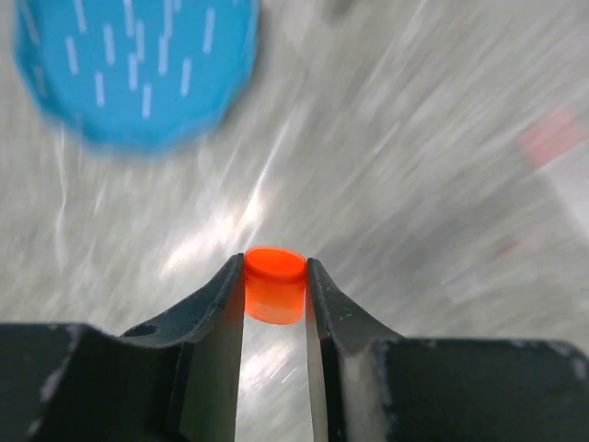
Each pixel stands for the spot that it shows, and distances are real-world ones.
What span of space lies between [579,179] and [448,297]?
0.14 metres

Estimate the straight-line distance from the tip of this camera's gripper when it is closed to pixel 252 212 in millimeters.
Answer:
148

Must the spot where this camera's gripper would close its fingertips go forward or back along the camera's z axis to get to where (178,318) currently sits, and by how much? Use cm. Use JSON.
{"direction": "back", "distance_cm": 6.5}

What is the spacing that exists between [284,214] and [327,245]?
0.04 meters

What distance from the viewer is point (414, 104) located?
0.932 ft

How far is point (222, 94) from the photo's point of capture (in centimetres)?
27.6

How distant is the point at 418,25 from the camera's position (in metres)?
0.28

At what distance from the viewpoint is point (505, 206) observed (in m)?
0.28

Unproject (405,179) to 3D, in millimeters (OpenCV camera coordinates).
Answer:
(89, -35, 286)

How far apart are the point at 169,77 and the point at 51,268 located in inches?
7.43

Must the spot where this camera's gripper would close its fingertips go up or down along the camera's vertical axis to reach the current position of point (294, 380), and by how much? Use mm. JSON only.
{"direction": "down", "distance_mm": 111}

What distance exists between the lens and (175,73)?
28.4 centimetres

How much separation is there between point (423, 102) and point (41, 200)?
326 millimetres

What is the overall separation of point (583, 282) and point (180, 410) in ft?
1.08

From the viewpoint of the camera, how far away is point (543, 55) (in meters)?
0.28

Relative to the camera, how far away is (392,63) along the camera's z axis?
0.28m

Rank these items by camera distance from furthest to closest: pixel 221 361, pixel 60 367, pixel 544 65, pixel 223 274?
pixel 544 65 → pixel 223 274 → pixel 221 361 → pixel 60 367

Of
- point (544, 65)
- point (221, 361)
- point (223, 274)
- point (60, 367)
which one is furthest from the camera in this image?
point (544, 65)

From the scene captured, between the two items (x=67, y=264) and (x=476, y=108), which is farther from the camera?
(x=67, y=264)

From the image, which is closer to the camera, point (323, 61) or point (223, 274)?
point (223, 274)

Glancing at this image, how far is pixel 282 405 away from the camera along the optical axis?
0.968 feet

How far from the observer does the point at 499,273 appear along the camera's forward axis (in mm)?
283

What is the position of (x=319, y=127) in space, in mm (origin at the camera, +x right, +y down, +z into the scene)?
(21, -77, 288)

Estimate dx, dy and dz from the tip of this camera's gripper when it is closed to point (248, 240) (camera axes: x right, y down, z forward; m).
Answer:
(-0.030, -0.004, 0.144)

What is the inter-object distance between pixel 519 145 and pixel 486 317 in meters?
0.14

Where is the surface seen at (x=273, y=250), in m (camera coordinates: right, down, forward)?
(-0.008, 0.011, 0.148)

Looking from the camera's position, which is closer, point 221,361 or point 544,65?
point 221,361
